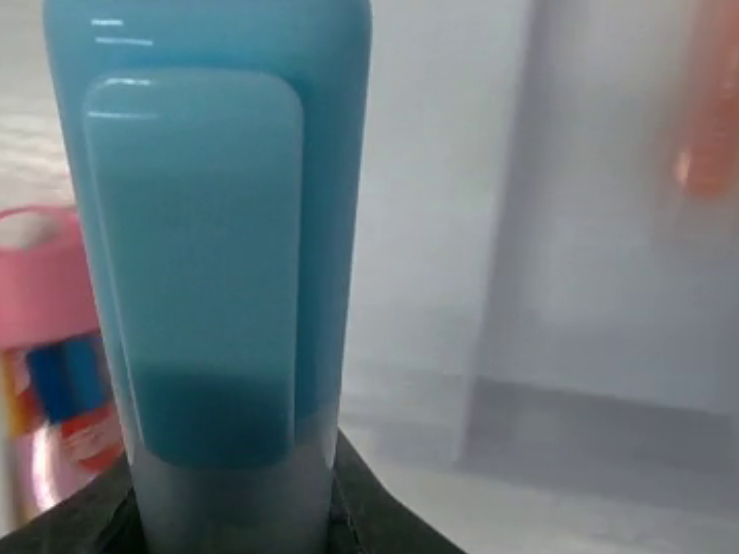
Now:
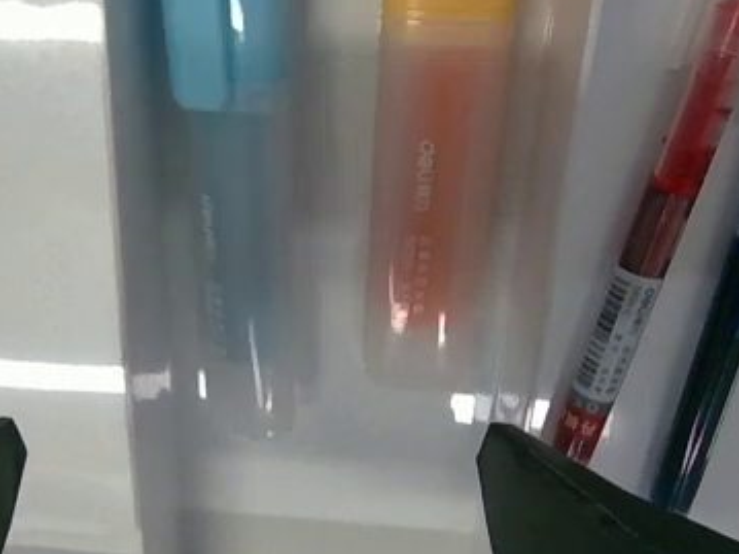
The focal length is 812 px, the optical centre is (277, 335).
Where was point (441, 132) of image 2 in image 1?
out of view
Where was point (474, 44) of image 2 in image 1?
out of view
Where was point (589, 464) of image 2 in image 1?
out of view
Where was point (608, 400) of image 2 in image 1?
out of view
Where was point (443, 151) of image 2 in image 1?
out of view
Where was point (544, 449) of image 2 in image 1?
on the gripper
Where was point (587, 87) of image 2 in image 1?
out of view
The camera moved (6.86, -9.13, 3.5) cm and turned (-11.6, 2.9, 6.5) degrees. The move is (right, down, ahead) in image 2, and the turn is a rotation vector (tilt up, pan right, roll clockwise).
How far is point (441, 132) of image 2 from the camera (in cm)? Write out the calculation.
Same point in image 1: out of view, so can't triangulate
Depth by eye: about 15.7 cm
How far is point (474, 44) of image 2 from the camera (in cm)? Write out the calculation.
Same point in image 1: out of view, so can't triangulate
Depth by eye: about 14.8 cm
